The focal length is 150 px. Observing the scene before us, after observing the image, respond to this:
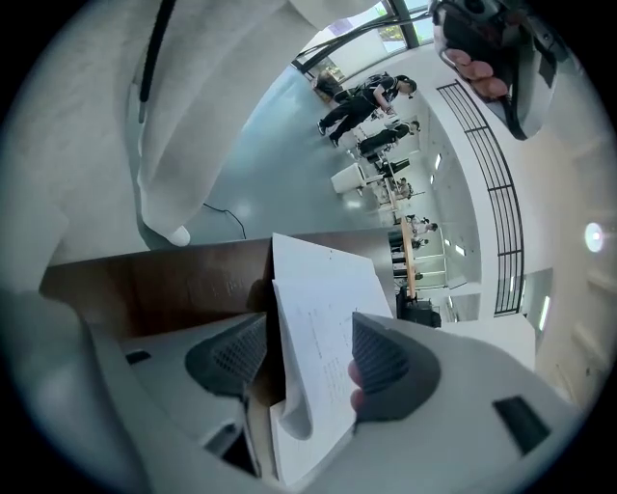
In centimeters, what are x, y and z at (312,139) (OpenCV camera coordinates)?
(7.3, -154.8, 189.6)

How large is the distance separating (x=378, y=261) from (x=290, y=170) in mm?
1376

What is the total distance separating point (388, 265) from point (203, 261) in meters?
0.519

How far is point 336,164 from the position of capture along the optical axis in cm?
231.1

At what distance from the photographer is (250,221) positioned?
3.299ft

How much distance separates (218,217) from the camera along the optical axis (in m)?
0.839

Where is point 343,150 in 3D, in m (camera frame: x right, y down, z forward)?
(0.772, -2.023, 2.789)

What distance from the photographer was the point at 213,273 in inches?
3.55

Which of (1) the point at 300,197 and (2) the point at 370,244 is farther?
(1) the point at 300,197

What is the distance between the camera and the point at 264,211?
1110mm

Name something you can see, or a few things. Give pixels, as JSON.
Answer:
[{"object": "book", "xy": [323, 290]}]

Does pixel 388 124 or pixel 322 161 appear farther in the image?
pixel 388 124

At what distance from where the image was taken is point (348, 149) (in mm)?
3068

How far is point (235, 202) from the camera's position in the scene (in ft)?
3.093

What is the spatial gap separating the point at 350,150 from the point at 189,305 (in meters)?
3.976

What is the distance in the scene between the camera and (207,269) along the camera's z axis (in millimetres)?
88

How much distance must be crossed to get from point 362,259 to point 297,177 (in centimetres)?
142.9

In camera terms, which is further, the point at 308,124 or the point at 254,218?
the point at 308,124
